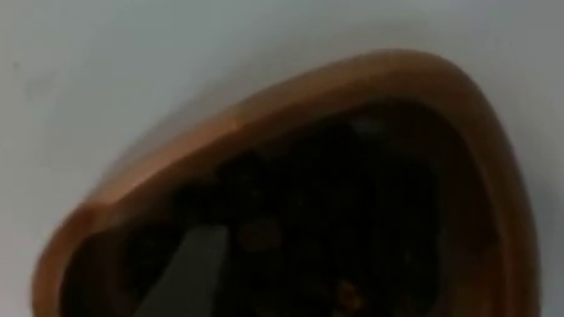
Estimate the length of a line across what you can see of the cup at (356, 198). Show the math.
Physical size ~ 9.4 cm
Opposite edges: (87, 198), (527, 198)
Size in pixels = 527 - 87 = 440 px
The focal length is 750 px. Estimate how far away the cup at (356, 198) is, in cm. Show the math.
Depth = focal length * physical size / size in pixels = 750 * 9.4 / 440 = 16.0 cm
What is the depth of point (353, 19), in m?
0.169
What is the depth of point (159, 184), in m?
0.157
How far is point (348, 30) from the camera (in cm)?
16.9
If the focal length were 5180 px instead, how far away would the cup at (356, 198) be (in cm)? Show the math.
Depth = focal length * physical size / size in pixels = 5180 * 9.4 / 440 = 110.7 cm
